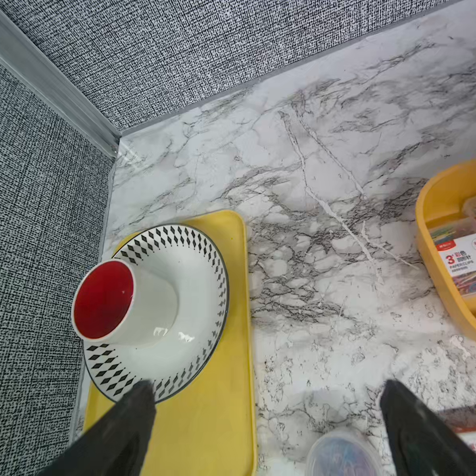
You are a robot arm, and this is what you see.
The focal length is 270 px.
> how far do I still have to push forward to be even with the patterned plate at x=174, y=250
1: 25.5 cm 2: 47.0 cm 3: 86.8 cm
1
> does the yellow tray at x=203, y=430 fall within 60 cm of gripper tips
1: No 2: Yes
2
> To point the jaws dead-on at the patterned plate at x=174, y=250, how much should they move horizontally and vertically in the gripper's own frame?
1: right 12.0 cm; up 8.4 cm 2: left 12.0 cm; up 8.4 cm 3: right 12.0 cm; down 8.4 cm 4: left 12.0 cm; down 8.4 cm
4
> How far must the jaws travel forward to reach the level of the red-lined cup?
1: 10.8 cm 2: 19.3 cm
2
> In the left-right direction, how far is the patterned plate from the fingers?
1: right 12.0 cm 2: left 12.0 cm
2
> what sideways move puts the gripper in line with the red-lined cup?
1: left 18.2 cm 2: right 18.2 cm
1
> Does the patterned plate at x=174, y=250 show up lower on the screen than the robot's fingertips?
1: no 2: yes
1
